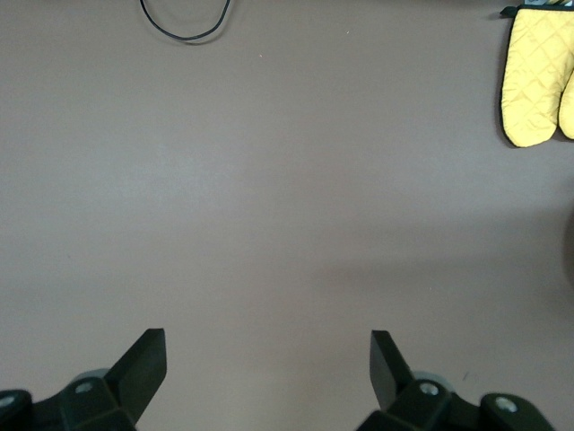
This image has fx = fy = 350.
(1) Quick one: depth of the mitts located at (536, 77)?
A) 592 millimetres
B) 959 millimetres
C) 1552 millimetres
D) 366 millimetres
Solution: A
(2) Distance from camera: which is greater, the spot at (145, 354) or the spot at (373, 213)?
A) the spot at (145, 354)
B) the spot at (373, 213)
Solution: B
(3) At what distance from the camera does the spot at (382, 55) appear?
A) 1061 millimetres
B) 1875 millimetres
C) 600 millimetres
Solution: C
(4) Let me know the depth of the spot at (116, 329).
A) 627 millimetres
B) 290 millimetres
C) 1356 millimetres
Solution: A
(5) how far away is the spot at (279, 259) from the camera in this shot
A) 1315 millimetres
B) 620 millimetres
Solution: B
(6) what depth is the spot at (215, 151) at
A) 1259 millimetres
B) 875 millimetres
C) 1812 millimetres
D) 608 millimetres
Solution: D
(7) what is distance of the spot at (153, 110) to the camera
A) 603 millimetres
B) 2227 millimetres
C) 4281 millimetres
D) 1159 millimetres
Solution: A
